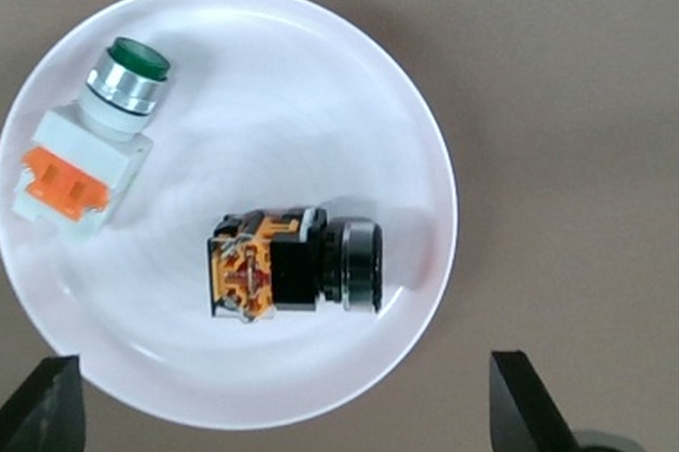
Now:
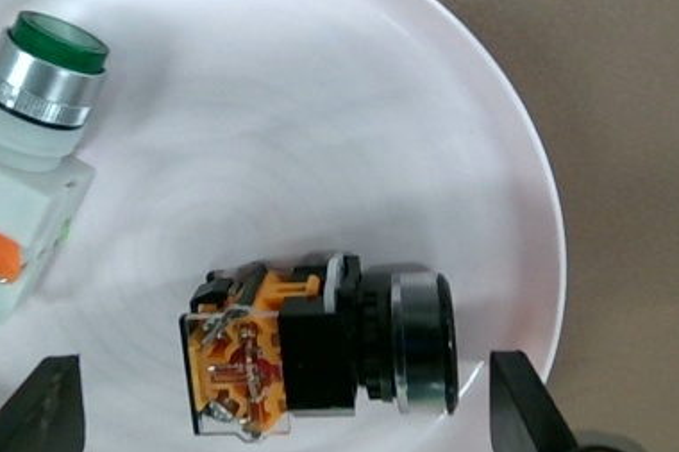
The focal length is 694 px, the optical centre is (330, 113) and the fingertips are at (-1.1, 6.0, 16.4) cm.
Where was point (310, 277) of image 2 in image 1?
[292, 221]
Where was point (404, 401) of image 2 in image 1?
[347, 302]
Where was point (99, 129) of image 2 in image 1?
[159, 114]
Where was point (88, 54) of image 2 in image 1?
[157, 68]
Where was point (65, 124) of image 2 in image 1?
[140, 112]
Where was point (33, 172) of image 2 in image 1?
[118, 141]
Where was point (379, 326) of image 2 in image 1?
[334, 254]
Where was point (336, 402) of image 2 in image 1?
[304, 301]
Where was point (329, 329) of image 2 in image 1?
[302, 252]
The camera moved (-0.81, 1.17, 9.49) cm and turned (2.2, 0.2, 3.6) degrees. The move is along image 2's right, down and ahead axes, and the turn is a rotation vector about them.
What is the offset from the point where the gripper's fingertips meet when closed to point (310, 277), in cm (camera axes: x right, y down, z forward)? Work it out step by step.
Same point in image 1: (292, 221)
Lens distortion: small
Corrected for the turn = (292, 221) rotated by (-2.2, -0.2, -3.6) degrees = (297, 251)
Parallax in y = 251 − 277 = -26 px
Pixels from centre = 251 − 113 = 138 px
Depth = (focal length × move down − pixels from centre × move ahead) / parallax = (694 × 1.17 − 138 × 9.49) / (-26) = (811.98 − 1309.62) / (-26) = -497.64 / (-26) = 19.1 cm
Right of the camera = (x − centre x) × depth / focal length = (310 − 330) × 19.1 / 694 = -0.6 cm
Down from the camera = (y − centre y) × depth / focal length = (277 − 113) × 19.1 / 694 = 4.5 cm
From the fingertips = (right, down, depth) − fingertips = (-0.6, 4.5, 19.1) − (-1.1, 6.0, 16.4) = (0.5, -1.5, 2.7) cm
Between the fingers? no
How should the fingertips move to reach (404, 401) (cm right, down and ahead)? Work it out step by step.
Same point in image 1: (347, 302)
Lens distortion: small
Corrected for the turn = (347, 302) rotated by (-2.2, -0.2, -3.6) degrees = (358, 330)
Parallax in y = 330 − 401 = -71 px
Pixels from centre = 330 − 113 = 217 px
Depth = (focal length × move down − pixels from centre × move ahead) / parallax = (694 × 1.17 − 217 × 9.49) / (-71) = (811.98 − 2059.33) / (-71) = -1247.35 / (-71) = 17.6 cm
Right of the camera = (x − centre x) × depth / focal length = (404 − 330) × 17.6 / 694 = 1.9 cm
Down from the camera = (y − centre y) × depth / focal length = (401 − 113) × 17.6 / 694 = 7.3 cm
From the fingertips = (right, down, depth) − fingertips = (1.9, 7.3, 17.6) − (-1.1, 6.0, 16.4) = (3.0, 1.3, 1.2) cm
Between the fingers? maybe
